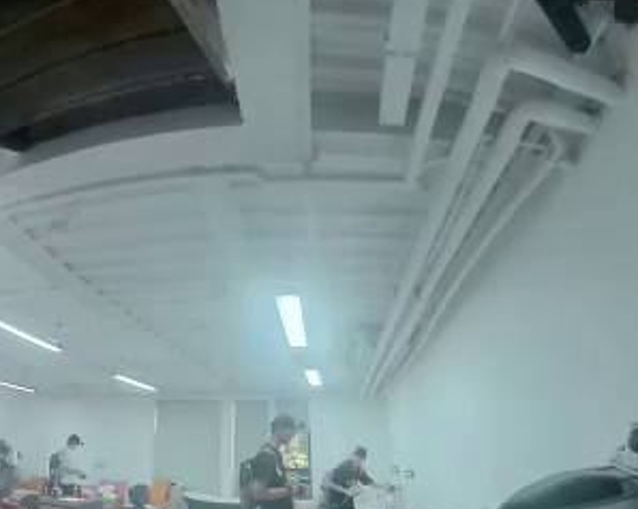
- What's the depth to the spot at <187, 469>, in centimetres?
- 410.6 cm
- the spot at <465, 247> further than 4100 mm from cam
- nope
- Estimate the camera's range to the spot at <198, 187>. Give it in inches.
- 68.0 in
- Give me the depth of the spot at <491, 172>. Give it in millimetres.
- 1376 mm
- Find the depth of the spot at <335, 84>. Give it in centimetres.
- 147.1 cm
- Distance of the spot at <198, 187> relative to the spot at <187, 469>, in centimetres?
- 445.2 cm
